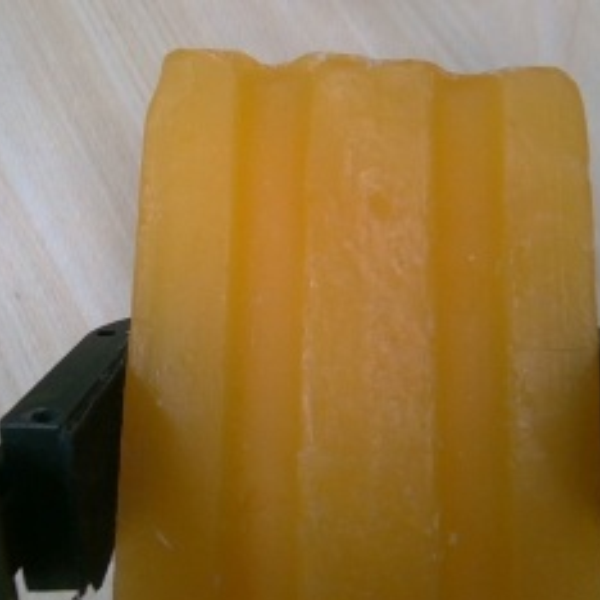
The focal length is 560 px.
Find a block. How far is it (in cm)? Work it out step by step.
Location: (357, 334)
Edges: (132, 333), (596, 333)
Size in pixels = 596 - 132 = 464 px
Actual size ≈ 6.4 cm
Depth = focal length * actual size / size in pixels = 560 * 6.4 / 464 = 7.7 cm
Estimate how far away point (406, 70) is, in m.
0.08
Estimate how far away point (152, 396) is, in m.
0.07
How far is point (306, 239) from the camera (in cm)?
7.6
